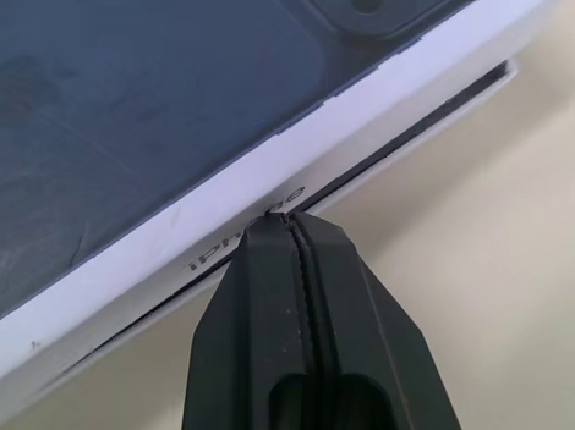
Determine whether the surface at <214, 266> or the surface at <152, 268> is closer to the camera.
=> Pretty sure it's the surface at <152, 268>.
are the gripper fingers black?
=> yes, they're black
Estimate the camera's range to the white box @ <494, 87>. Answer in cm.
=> Roughly 13.4 centimetres.
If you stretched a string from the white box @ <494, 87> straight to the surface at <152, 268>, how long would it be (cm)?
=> Roughly 10.4 centimetres.
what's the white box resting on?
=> a pale cream surface
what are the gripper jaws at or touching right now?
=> The jaw tips are at the side of the white box, over its printed lettering.
